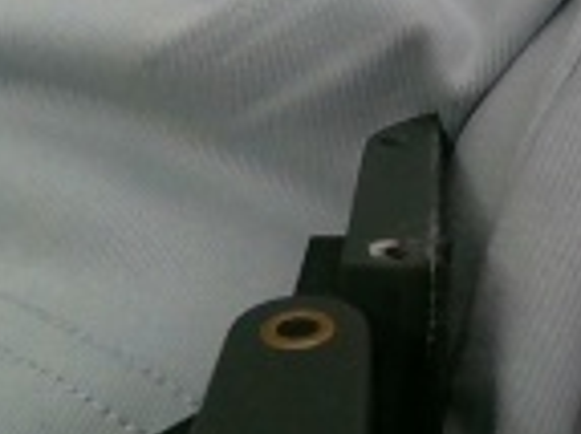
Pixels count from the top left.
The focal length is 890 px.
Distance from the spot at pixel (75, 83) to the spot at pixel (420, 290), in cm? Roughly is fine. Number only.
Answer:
8
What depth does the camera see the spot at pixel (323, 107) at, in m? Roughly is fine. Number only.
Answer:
0.12
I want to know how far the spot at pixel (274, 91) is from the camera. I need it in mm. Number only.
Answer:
120
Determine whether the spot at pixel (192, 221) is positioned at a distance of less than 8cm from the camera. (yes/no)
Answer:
No
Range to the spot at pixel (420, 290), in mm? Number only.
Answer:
72
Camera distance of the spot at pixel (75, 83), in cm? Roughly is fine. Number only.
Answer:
14
